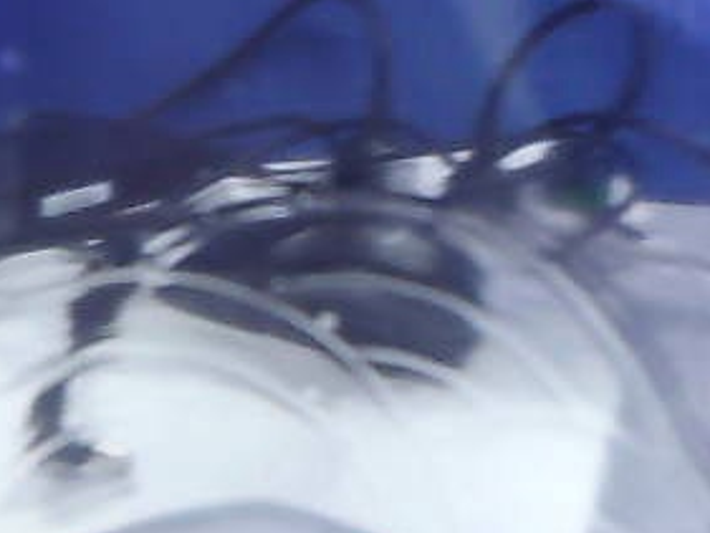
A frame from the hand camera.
Between the point at x=59, y=226 and the point at x=430, y=11, the lens is nearest to the point at x=59, y=226.
The distance separating the point at x=140, y=251 and the point at x=243, y=296 is roughly 4.4 centimeters.
The estimated depth of the point at x=243, y=296 from the camera is 36.6 centimeters.
The straight-line distance between the point at x=430, y=11 and the point at x=59, y=226 is 19.4 centimeters.
Seen from the camera, the point at x=291, y=61 lies at a depth of 52.9 centimeters.
